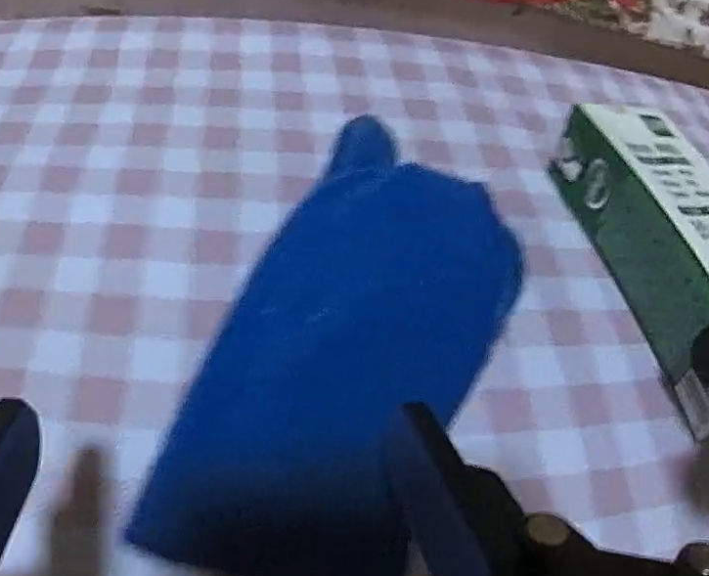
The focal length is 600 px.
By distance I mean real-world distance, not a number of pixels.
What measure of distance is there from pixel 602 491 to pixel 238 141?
0.178 meters

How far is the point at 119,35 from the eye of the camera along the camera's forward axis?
259 mm

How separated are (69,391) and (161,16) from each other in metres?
0.235

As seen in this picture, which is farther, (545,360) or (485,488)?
(545,360)

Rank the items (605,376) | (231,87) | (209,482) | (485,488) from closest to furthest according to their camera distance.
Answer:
(485,488) → (209,482) → (605,376) → (231,87)

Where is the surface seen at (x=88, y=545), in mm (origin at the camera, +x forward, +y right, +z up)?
(122, -59, -62)

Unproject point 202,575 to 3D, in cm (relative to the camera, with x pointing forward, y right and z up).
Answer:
(12.5, -3.2, -6.8)

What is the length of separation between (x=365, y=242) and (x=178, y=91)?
0.467ft

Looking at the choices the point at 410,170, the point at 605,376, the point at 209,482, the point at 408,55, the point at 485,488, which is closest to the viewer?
the point at 485,488

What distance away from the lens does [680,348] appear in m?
0.182

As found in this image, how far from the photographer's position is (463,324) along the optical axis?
0.451 feet

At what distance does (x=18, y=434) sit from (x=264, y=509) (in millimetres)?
60

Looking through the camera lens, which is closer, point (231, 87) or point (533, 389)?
point (533, 389)

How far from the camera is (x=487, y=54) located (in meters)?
0.305

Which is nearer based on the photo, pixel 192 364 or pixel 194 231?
pixel 192 364

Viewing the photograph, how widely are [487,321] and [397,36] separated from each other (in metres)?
0.209

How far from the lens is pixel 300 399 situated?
0.434 ft

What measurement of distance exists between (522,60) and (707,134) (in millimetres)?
128

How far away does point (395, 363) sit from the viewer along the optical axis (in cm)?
13.5

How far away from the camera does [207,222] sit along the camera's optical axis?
0.637 ft

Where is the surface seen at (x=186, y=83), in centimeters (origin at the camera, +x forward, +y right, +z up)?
(24.3, -7.1, 9.0)

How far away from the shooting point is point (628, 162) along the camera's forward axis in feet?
0.654

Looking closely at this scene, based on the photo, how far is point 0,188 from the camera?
185 millimetres
